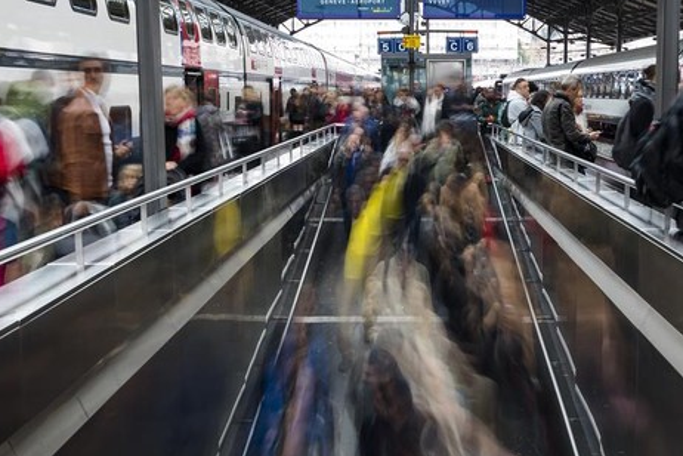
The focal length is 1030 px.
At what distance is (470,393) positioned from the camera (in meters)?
8.64

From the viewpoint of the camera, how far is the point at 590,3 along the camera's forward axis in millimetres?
50642

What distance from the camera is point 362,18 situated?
31120 mm

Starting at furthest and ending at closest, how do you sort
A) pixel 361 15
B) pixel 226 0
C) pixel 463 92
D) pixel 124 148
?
pixel 226 0
pixel 361 15
pixel 463 92
pixel 124 148

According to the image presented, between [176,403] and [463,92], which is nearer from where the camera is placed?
[176,403]

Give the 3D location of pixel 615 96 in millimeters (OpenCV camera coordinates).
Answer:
(8006, -3820, 29584)

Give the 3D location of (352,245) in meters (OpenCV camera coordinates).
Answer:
(0.09, 0.13, 7.75)

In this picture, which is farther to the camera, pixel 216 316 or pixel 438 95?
pixel 438 95

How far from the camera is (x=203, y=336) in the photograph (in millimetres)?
7618

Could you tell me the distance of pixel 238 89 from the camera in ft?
75.2

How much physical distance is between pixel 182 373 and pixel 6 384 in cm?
312

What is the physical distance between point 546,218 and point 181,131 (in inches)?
161

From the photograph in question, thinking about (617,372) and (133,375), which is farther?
(617,372)

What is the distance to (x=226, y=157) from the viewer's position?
10042mm

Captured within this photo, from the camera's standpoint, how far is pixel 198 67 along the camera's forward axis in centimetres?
1883

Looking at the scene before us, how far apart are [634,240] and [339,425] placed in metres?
3.12

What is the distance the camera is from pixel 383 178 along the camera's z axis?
27.2 ft

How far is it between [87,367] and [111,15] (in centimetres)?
981

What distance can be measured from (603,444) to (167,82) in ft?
34.5

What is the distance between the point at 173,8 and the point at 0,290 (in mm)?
13222

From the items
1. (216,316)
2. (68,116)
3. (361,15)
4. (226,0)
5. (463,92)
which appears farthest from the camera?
(226,0)

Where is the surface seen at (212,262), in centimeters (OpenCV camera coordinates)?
(-102, 27, 828)

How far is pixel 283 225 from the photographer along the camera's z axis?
1266 centimetres
